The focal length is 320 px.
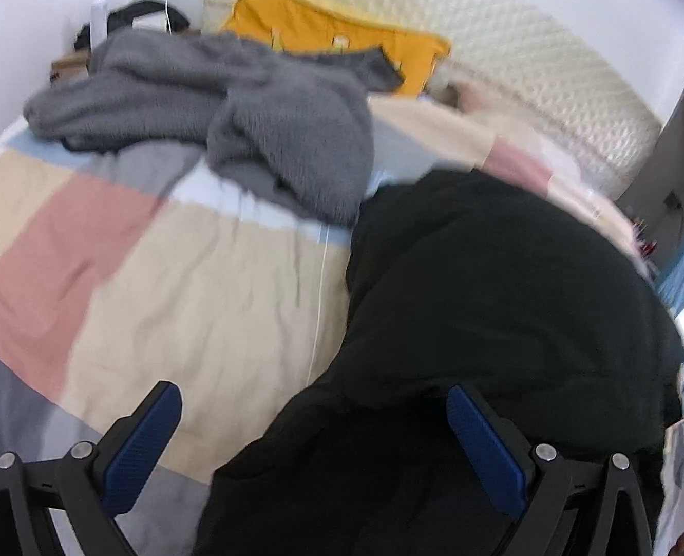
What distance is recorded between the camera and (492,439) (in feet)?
0.247

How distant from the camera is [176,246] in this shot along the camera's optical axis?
258 millimetres

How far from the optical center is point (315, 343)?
240mm

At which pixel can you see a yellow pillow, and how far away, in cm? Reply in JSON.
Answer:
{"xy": [333, 35], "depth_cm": 67.0}

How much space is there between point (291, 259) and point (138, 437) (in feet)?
0.751

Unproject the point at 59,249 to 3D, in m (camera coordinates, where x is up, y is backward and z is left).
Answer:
(0.032, -0.210, 0.266)

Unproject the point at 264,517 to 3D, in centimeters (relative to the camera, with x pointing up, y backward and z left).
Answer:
(-11.1, -11.3, 3.3)

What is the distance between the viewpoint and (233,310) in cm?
23.6

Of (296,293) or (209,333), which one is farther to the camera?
(296,293)

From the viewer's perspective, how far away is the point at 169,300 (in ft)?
0.723

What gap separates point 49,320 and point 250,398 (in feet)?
0.587

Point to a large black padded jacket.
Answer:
(497, 283)

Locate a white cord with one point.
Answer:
(319, 302)

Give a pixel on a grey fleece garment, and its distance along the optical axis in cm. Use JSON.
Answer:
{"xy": [235, 107], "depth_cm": 30.6}

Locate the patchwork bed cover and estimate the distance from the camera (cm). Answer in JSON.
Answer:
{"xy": [192, 283], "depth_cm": 23.9}

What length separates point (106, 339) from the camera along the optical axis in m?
0.177

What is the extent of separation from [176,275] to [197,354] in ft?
0.254

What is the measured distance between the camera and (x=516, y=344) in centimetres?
13.1

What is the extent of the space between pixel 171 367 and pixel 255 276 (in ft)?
0.352

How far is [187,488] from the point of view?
0.143 metres

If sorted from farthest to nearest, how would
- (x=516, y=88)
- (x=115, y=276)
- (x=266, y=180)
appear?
(x=516, y=88) > (x=266, y=180) > (x=115, y=276)

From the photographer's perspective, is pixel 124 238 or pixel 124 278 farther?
pixel 124 238

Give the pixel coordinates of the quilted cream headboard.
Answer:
(522, 41)
